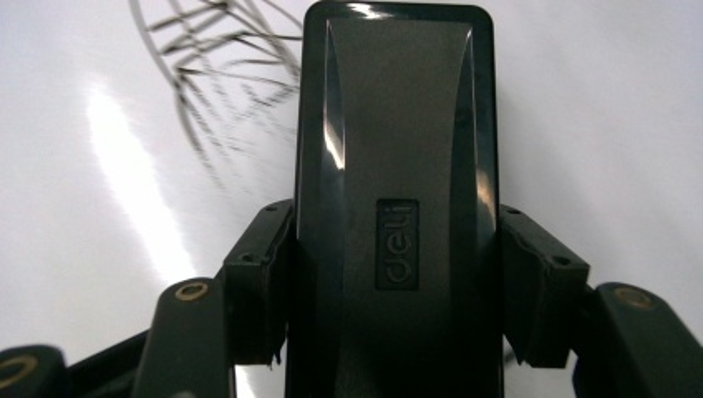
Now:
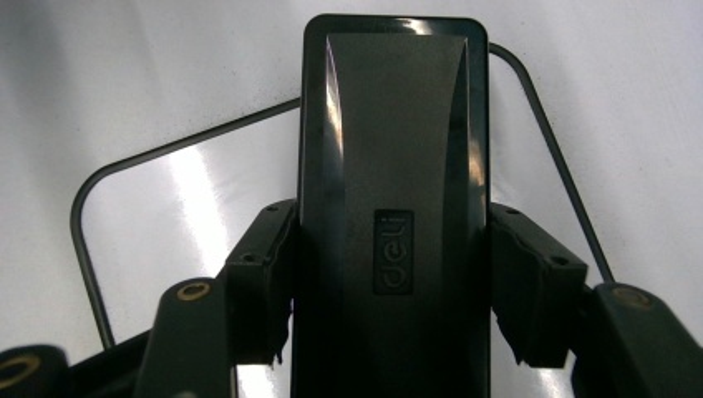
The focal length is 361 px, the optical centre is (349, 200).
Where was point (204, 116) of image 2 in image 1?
out of view
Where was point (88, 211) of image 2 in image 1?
out of view
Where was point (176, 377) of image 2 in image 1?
on the gripper
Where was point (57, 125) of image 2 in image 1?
out of view
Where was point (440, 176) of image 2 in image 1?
moved
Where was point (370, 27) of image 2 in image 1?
moved
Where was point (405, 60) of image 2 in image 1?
moved
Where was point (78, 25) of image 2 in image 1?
out of view
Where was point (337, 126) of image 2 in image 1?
moved
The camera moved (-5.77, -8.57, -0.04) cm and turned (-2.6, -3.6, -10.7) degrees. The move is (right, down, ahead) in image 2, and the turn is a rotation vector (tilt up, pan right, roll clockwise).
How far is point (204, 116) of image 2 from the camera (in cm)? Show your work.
Same point in image 1: out of view, so can't triangulate
Depth by eye ~ 12.5 cm
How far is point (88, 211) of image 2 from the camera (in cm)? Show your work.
Same point in image 1: out of view, so can't triangulate
Depth by eye ~ 12.1 cm
